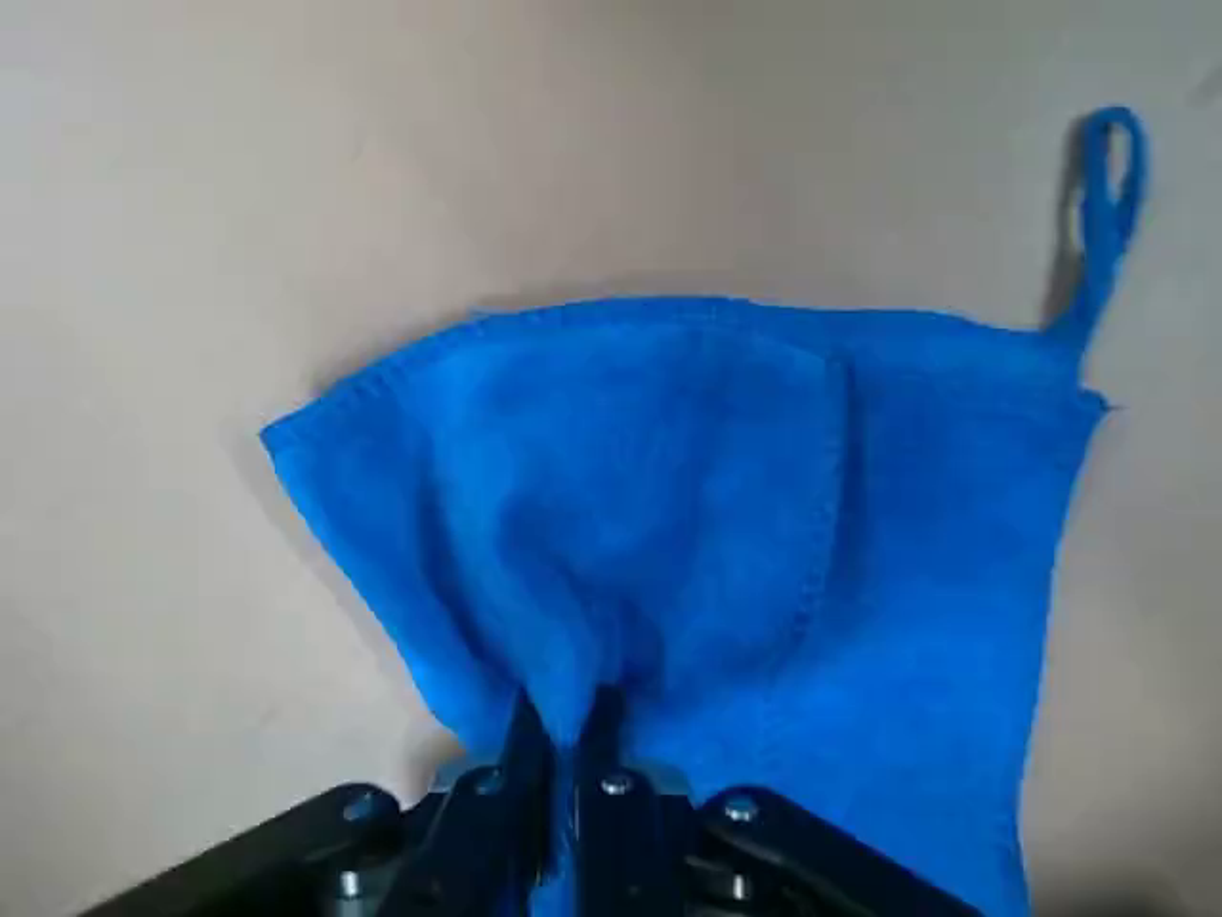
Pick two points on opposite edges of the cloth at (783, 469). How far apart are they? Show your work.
True size ≈ 16.4 cm
Endpoints: (320, 396), (1067, 514)
Size in the image = sqrt((1067 - 320)^2 + (514 - 396)^2) = 756 px
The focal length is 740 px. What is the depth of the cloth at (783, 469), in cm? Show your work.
Depth = focal length * true size / size in the image = 740 * 16.4 / 756 = 16.1 cm
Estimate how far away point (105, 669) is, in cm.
16.7
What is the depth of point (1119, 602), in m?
0.165
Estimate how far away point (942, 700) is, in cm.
16.0
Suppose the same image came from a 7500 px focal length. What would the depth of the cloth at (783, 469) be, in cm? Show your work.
Depth = focal length * true size / size in the image = 7500 * 16.4 / 756 = 162.7 cm
